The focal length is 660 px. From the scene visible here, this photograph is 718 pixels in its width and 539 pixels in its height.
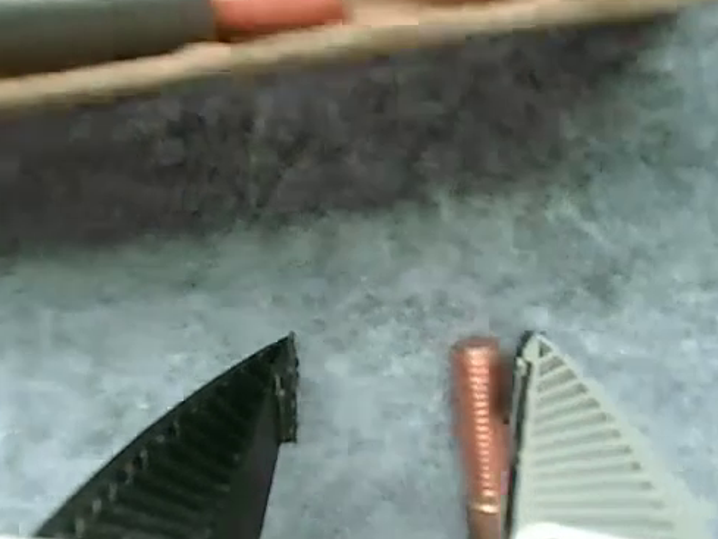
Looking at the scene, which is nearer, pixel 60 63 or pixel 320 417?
pixel 60 63

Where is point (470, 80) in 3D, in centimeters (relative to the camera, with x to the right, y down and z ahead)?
(1.9, -3.2, 11.2)

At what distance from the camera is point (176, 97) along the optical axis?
0.11m

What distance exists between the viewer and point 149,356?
122mm

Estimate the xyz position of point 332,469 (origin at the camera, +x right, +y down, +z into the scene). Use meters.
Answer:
(-0.005, 0.039, 0.129)

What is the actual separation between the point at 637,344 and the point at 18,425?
0.384 feet

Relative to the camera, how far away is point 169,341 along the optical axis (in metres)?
0.12

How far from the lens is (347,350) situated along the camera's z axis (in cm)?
12.3

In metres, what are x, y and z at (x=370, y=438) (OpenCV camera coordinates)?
(0.002, 0.032, 0.128)

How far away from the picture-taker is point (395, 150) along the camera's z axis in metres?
0.12

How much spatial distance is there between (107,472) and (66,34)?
0.06 metres

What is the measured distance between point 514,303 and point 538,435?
2.8 cm

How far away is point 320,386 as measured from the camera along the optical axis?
12.5 cm

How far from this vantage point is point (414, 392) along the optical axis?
12.6cm

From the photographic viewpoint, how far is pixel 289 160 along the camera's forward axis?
11.4 centimetres

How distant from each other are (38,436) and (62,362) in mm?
16

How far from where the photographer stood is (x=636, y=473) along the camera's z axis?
0.09 m

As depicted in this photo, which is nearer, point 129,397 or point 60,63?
point 60,63

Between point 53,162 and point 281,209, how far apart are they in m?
0.04

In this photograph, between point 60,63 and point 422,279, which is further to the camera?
point 422,279

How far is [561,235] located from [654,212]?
0.02 meters
